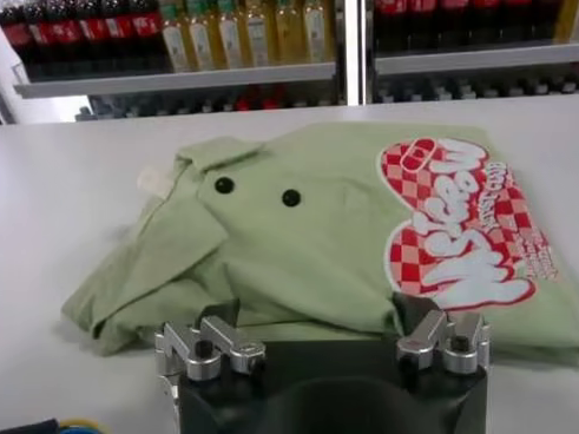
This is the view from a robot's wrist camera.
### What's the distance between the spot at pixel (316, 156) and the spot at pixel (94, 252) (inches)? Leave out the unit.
7

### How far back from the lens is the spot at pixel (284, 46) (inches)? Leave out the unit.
39

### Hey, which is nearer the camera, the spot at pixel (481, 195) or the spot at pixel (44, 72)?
spot at pixel (481, 195)

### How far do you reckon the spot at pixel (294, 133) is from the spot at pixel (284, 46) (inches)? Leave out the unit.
30

